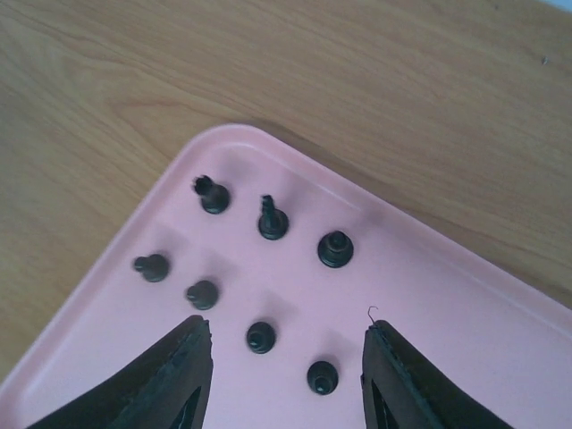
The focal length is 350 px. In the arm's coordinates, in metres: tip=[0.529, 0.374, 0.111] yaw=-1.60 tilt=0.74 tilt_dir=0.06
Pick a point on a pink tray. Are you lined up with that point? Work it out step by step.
Pink tray: at (497, 337)
Going straight down, the gripper lands at: (304, 328)
Gap right in the image ≈ 0.097 m
Gap up in the image ≈ -0.002 m
Image right, in the arm's axes = (cos(yaw), sin(yaw)) = (cos(-1.60), sin(-1.60)) = (-0.029, -1.000)
Image up, in the arm's axes = (-sin(yaw), cos(yaw)) = (1.000, -0.029)
Move = gap right × image right + gap up × image up = 0.097 × (-0.029, -1.000) + (-0.002) × (1.000, -0.029) = (-0.005, -0.097) m
New position = tip + move = (0.529, 0.374) + (-0.005, -0.097) = (0.524, 0.277) m
Length of the move = √((-0.005)² + (-0.097)²) = 0.097 m
Lined up (within 0.02 m)? 0.097 ≥ 0.02, so no
